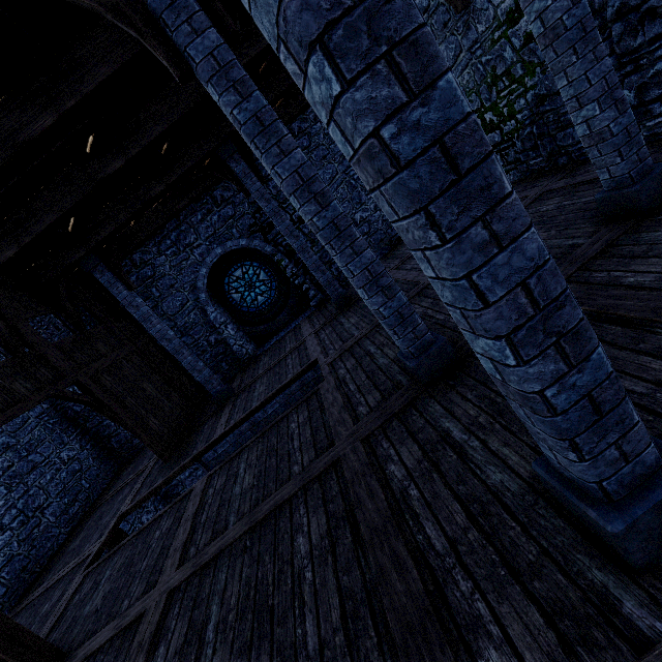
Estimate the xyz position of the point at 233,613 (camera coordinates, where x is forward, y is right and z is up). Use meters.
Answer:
(3.13, -0.93, -2.68)

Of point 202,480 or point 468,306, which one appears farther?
point 202,480

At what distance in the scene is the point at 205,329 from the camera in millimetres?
12242

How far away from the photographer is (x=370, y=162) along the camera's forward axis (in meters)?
1.21

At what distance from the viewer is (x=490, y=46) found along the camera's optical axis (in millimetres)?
7090

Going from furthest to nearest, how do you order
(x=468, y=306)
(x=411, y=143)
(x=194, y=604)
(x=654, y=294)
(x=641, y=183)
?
(x=641, y=183)
(x=194, y=604)
(x=654, y=294)
(x=468, y=306)
(x=411, y=143)

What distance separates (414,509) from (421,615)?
764 mm

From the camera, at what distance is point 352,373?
577 cm

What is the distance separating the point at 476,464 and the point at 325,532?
159cm

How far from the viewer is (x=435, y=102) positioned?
1098 millimetres

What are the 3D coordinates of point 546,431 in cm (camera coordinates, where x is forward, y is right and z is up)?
(156, 101, -47)

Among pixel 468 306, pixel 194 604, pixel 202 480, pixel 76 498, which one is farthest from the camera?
pixel 76 498

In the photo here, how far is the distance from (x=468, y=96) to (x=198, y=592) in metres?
11.3

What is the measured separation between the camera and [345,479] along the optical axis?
363cm

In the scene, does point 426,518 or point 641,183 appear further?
point 641,183

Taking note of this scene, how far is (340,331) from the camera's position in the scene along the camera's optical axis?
326 inches

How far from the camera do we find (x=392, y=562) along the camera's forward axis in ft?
8.14

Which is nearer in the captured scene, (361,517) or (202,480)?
(361,517)

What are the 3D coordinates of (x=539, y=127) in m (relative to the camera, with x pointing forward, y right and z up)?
(7.32, 4.61, 4.50)

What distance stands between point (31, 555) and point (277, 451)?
8448 millimetres

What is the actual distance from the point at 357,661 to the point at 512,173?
1052 cm

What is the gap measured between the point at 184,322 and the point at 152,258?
8.01ft

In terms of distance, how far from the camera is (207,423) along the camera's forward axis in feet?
31.3
